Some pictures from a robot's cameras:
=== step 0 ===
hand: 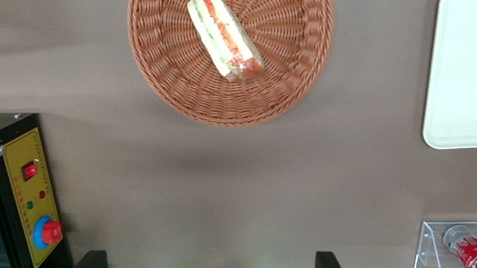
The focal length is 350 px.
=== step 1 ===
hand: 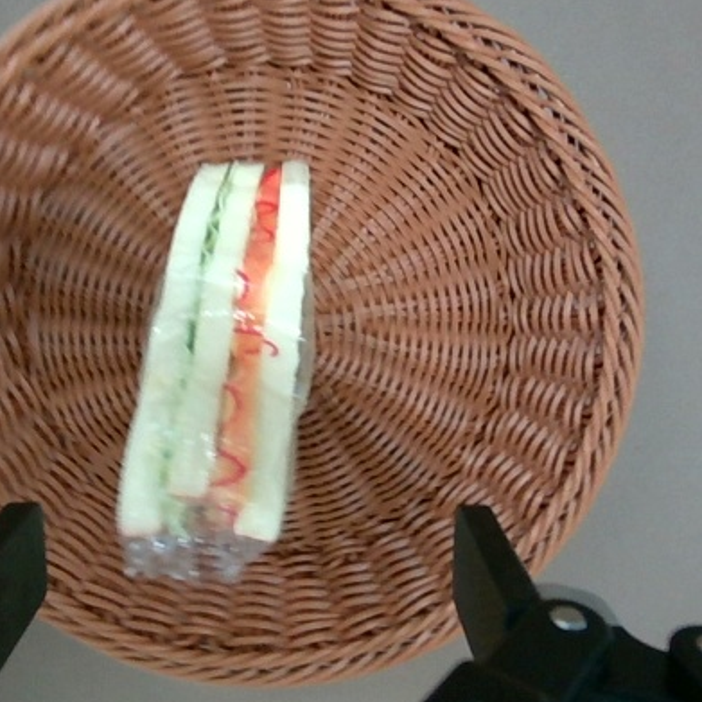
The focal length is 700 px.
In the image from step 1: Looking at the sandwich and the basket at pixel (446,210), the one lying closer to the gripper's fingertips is the sandwich.
